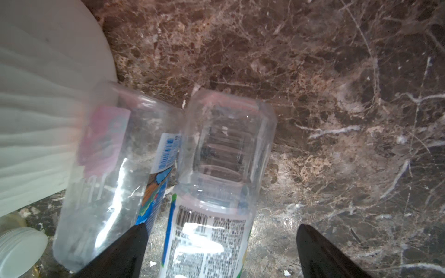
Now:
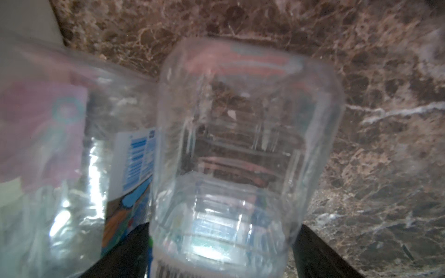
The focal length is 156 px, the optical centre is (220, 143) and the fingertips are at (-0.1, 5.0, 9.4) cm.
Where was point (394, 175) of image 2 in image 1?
[335, 173]
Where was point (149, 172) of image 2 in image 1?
[171, 163]
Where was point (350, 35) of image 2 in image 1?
[295, 85]
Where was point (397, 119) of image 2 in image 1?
[331, 135]
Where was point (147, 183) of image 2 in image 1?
[169, 169]
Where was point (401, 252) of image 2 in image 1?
[351, 235]
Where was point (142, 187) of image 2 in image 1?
[166, 172]
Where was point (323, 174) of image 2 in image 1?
[288, 173]
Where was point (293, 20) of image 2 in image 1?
[261, 76]
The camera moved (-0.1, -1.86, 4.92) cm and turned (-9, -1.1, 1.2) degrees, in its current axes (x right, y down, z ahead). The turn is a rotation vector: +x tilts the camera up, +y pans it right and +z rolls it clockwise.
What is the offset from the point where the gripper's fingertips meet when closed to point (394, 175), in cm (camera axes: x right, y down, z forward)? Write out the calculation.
Match in image 1: (335, 173)
Lens distortion: small
Without the rotation = (335, 173) rotated by (9, 1.1, -1.2) degrees = (338, 146)
Parallax in x = 338 − 394 = -56 px
Pixels from centre = 338 − 220 = 118 px
Depth = (focal length × move right − pixels from centre × move ahead) ÷ parallax = (156 × (-0.1) − 118 × 4.92) ÷ (-56) = (-15.6 − 580.56) ÷ (-56) = -596.16 ÷ (-56) = 10.6 cm
Right of the camera ≈ 11.9 cm
Down from the camera ≈ 2.0 cm
From the fingertips = (right, down, depth) − fingertips = (11.9, 2.0, 10.6) − (-0.1, 5.0, 9.4) = (12.0, -3.0, 1.2) cm
Between the fingers? no
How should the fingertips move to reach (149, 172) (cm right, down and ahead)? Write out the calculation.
Match in image 1: (171, 163)
Lens distortion: small
Without the rotation = (171, 163) rotated by (9, 1.1, -1.2) degrees = (175, 139)
Parallax in y = 139 − 172 = -33 px
Pixels from centre = 139 − 143 = -4 px
Depth = (focal length × move down − pixels from centre × move ahead) ÷ parallax = (156 × (-1.86) − (-4) × 4.92) ÷ (-33) = (-290.16 − (-19.68)) ÷ (-33) = -270.48 ÷ (-33) = 8.2 cm
Right of the camera = (x − centre x) × depth ÷ focal length = (149 − 220) × 8.2 ÷ 156 = -3.7 cm
Down from the camera = (y − centre y) × depth ÷ focal length = (172 − 143) × 8.2 ÷ 156 = 1.5 cm
From the fingertips = (right, down, depth) − fingertips = (-3.7, 1.5, 8.2) − (-0.1, 5.0, 9.4) = (-3.6, -3.5, -1.2) cm
Between the fingers? no
